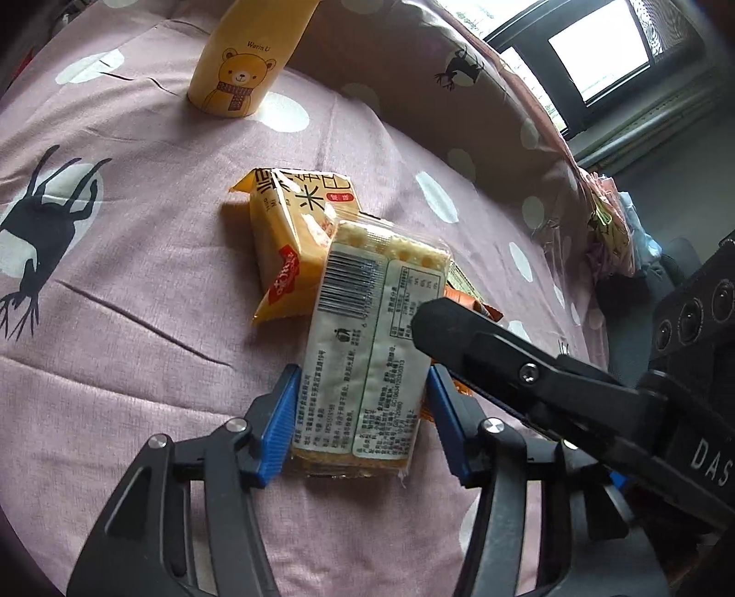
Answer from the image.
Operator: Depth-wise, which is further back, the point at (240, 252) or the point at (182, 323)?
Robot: Of the point at (240, 252) and the point at (182, 323), the camera is farther from the point at (240, 252).
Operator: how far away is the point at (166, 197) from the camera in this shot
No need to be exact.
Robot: Looking through the camera, the point at (166, 197) is about 11 centimetres away.
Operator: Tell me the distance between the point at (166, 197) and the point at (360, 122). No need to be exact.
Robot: The real-world distance between the point at (166, 197) and the point at (360, 122) is approximately 23 centimetres.
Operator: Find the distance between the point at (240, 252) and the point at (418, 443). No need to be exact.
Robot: The point at (240, 252) and the point at (418, 443) are 14 centimetres apart.
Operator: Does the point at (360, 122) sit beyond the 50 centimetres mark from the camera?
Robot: No.
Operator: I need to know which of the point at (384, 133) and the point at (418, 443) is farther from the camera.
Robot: Out of the point at (384, 133) and the point at (418, 443), the one further from the camera is the point at (384, 133).
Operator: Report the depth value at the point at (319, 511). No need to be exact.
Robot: Seen from the camera, the point at (319, 511) lies at a depth of 10 centimetres.
